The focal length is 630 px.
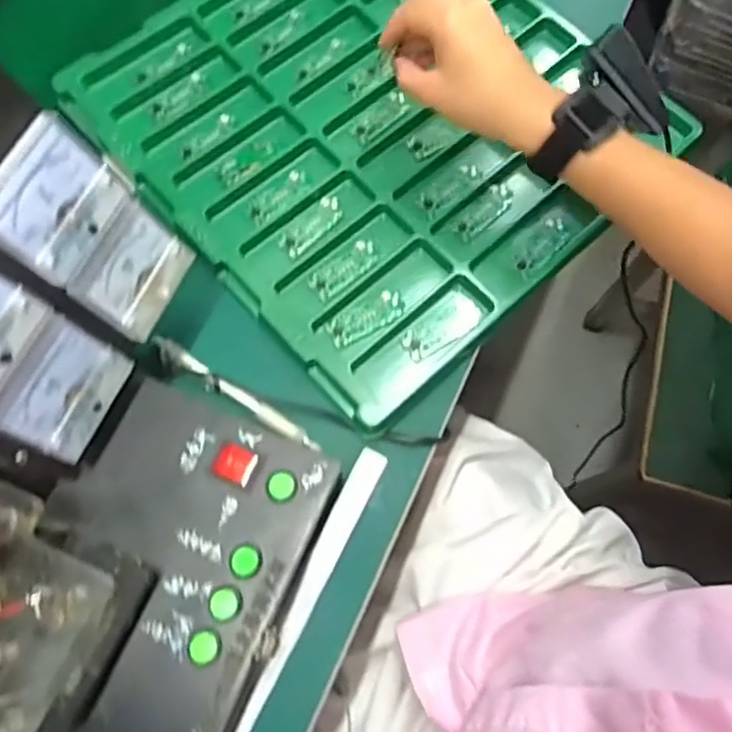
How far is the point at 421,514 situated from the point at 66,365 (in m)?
0.342

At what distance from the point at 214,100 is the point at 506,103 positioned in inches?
10.45

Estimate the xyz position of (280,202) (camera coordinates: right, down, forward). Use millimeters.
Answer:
(-67, -129, 491)

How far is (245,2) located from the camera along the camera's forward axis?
548mm

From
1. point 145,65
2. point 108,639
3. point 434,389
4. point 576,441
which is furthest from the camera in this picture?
point 576,441

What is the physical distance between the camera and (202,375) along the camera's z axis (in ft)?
1.499

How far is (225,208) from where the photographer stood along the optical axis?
1.591 ft

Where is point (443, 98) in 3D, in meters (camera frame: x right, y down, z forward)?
(0.050, -0.173, 0.394)

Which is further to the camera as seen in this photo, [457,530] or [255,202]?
[457,530]

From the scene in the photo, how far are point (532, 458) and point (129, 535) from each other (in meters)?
0.402

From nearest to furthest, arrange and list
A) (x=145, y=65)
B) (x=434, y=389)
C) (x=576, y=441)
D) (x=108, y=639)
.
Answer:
(x=108, y=639) → (x=434, y=389) → (x=145, y=65) → (x=576, y=441)

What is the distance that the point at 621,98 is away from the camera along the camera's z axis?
1.256ft

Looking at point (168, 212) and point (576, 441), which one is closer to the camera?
point (168, 212)

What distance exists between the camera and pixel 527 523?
0.564 metres

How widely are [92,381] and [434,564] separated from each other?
33.3cm

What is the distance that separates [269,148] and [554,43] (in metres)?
0.269

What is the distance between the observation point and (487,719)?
35.2 cm

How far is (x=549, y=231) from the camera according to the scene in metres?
0.480

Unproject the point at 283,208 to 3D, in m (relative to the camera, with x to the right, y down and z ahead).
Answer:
(-0.064, -0.124, 0.490)

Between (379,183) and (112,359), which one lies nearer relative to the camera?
(112,359)

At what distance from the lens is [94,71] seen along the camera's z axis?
0.515 meters

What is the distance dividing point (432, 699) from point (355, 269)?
1.073 ft

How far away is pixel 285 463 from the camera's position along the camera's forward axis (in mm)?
387
